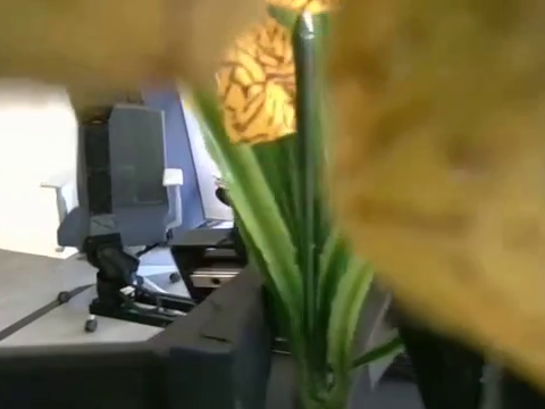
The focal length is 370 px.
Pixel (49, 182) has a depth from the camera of 6.4 ft.
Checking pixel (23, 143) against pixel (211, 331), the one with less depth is pixel (211, 331).
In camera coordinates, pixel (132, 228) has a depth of 6.9 ft.
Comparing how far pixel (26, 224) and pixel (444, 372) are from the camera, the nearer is pixel (444, 372).
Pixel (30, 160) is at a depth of 8.7 ft.
